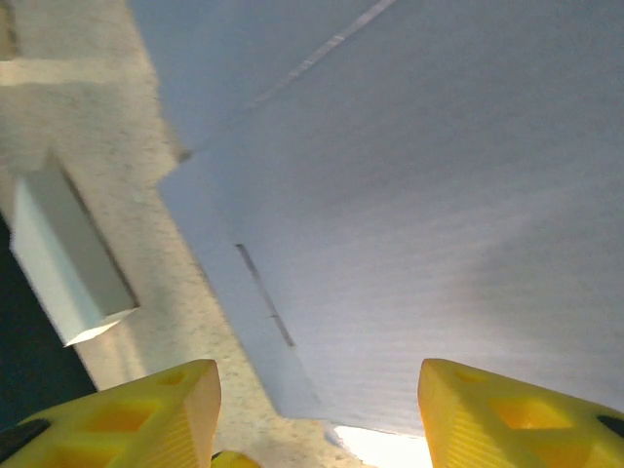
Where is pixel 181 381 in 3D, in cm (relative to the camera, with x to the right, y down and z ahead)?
(-2.7, 3.0, 7.8)

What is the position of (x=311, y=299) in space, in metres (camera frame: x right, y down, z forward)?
(-0.001, 0.027, 0.167)

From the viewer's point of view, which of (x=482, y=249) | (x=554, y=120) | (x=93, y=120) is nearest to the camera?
(x=554, y=120)

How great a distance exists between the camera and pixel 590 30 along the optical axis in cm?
7.7

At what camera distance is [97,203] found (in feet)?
0.967

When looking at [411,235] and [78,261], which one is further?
[78,261]

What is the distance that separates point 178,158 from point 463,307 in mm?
152

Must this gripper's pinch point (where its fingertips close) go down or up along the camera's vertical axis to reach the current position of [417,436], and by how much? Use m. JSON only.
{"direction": "down", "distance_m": 0.047}

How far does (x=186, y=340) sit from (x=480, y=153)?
245mm

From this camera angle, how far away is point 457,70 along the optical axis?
0.315ft

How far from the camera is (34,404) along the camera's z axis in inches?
23.06

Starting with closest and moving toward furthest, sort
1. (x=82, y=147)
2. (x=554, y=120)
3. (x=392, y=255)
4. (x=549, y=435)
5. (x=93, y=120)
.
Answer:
(x=549, y=435), (x=554, y=120), (x=392, y=255), (x=93, y=120), (x=82, y=147)

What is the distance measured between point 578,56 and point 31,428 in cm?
12.5

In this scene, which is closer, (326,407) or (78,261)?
(326,407)

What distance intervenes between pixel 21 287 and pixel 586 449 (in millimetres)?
759

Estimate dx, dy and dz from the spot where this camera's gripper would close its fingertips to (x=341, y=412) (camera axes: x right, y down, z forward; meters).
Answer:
(0.012, 0.050, 0.091)

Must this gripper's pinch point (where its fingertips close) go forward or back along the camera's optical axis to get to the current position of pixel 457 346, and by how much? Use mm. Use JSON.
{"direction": "forward", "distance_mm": 34}

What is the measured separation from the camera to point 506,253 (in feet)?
0.344

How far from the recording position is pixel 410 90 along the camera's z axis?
10.5cm

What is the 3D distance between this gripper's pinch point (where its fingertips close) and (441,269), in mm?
53

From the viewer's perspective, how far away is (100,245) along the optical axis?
0.315m

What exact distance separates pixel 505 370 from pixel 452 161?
0.222 ft

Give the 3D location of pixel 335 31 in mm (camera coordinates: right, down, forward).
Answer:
(7, -62, 114)

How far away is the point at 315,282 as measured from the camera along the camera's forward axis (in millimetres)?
162

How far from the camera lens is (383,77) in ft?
0.358

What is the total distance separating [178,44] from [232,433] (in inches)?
10.42

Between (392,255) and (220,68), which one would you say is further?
(220,68)
